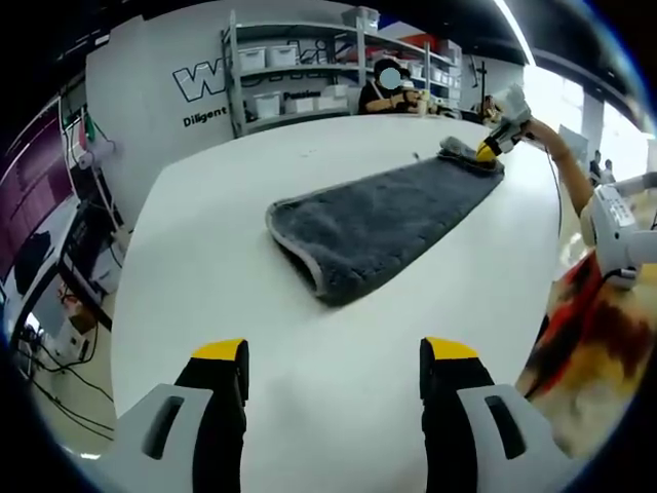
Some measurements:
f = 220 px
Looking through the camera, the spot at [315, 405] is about 0.12 metres away.
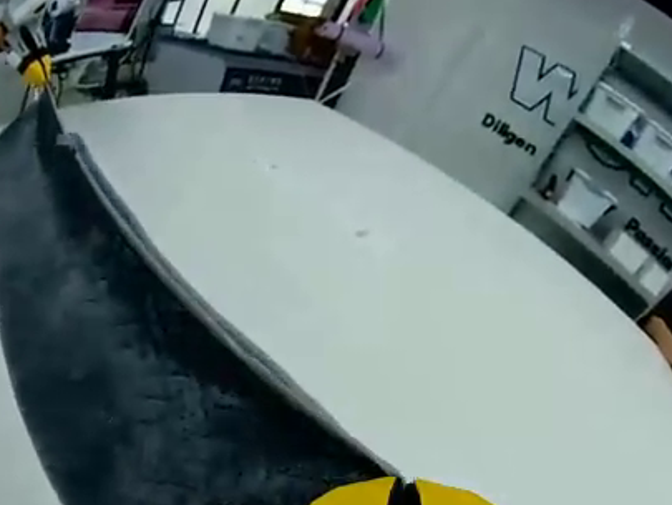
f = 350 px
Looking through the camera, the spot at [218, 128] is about 0.64 metres away.
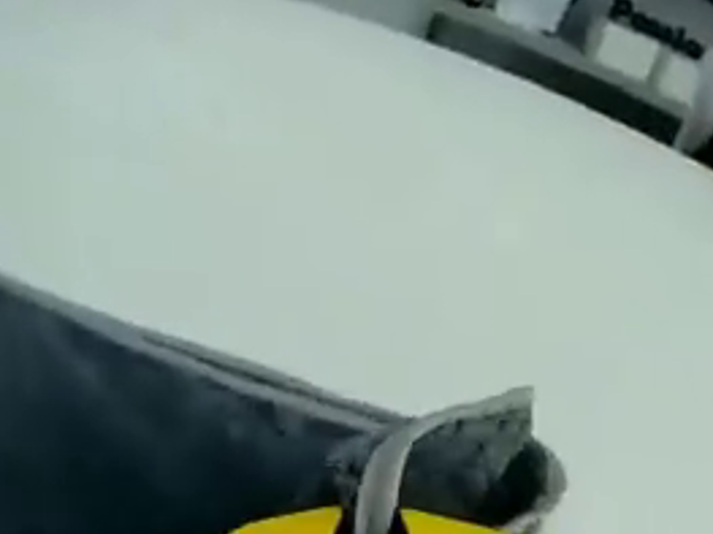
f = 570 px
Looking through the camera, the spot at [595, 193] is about 0.55 metres away.
